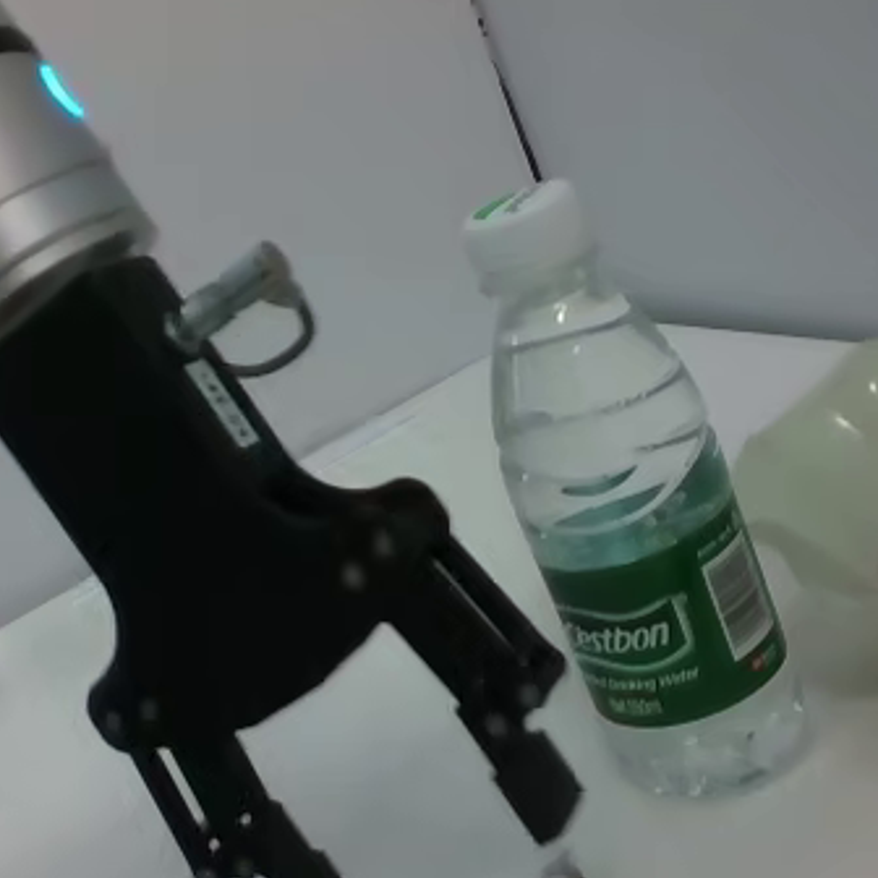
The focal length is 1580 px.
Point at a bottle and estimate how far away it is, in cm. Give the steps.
Pixel: (612, 463)
Edge pixels: (515, 196), (731, 791)
Size in the image = sqrt((731 - 515)**2 + (791 - 196)**2) = 633 px
True size ~ 18.0 cm
Depth = focal length * true size / size in the image = 1580 * 18.0 / 633 = 44.9 cm
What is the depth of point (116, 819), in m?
0.60
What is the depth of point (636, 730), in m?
0.46
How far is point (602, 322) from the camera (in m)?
0.42
